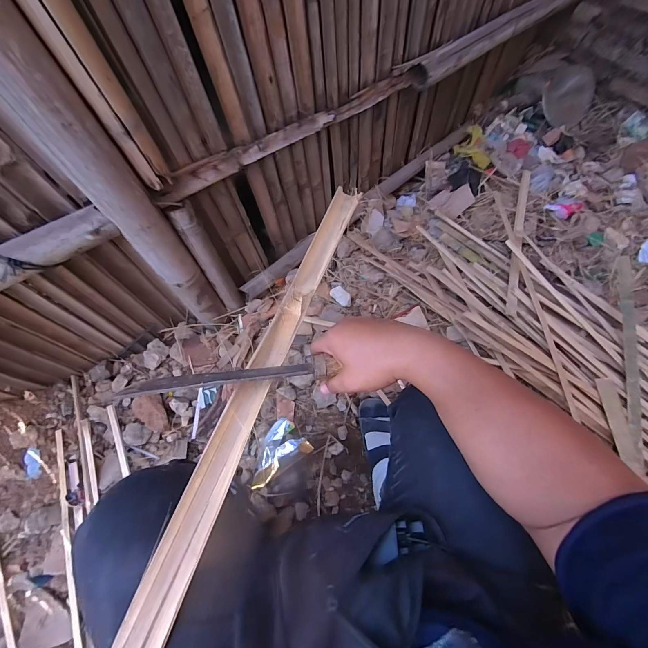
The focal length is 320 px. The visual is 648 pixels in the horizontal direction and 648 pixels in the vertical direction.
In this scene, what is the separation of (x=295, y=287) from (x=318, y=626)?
0.332 m

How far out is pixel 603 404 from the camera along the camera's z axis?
2.239 feet

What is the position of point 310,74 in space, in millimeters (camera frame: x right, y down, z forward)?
(-26, -477, 620)

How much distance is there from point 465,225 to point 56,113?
0.955 m

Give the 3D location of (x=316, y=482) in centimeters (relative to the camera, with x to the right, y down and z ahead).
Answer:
(-1.6, 35.3, 71.9)

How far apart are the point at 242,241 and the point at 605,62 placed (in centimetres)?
133.6

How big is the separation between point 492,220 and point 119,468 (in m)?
1.139

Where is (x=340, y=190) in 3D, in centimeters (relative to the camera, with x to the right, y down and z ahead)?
(2.5, -19.8, 48.0)

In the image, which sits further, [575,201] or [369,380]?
[575,201]

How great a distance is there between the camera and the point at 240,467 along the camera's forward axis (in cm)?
72.7

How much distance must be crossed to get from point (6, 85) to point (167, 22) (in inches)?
8.61

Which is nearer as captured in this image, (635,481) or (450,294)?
(635,481)

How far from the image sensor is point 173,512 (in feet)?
1.112

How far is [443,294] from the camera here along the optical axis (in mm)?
829

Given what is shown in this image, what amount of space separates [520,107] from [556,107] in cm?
10.9

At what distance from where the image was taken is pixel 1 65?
0.332 meters

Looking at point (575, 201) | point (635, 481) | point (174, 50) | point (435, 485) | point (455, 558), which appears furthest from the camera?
point (575, 201)

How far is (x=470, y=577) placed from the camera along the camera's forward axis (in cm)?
29.9

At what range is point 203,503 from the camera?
342 mm

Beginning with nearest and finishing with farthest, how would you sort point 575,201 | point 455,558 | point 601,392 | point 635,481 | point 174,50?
1. point 635,481
2. point 455,558
3. point 174,50
4. point 601,392
5. point 575,201

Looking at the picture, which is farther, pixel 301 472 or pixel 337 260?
pixel 337 260

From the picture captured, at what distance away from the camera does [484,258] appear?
2.887 feet

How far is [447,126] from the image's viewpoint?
106.1cm
